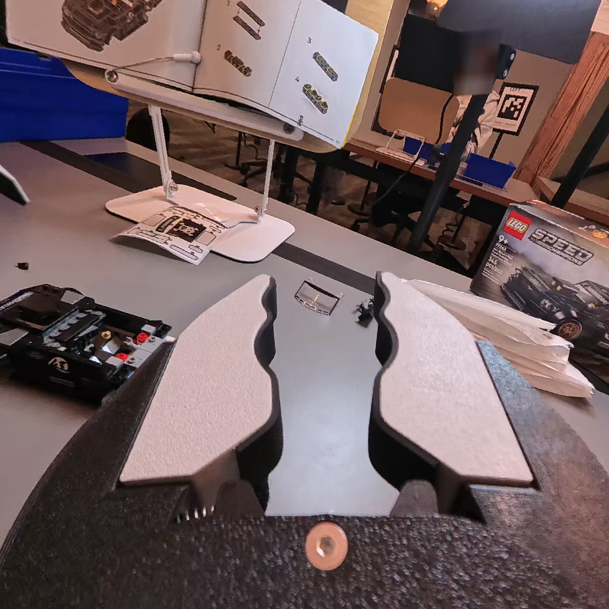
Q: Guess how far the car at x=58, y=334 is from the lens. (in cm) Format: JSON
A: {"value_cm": 25.0}
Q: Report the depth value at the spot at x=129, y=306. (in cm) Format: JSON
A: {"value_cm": 33.0}
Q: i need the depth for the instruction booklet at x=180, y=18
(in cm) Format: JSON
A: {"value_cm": 35.8}
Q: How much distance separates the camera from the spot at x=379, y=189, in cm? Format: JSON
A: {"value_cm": 212.3}
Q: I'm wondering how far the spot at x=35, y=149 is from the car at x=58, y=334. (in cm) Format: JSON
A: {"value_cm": 50.5}
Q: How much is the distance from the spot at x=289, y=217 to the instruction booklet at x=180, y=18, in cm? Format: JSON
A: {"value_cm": 30.4}
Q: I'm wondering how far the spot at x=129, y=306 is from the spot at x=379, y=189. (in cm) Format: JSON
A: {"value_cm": 203.0}
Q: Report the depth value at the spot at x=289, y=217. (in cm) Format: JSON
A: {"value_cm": 60.9}
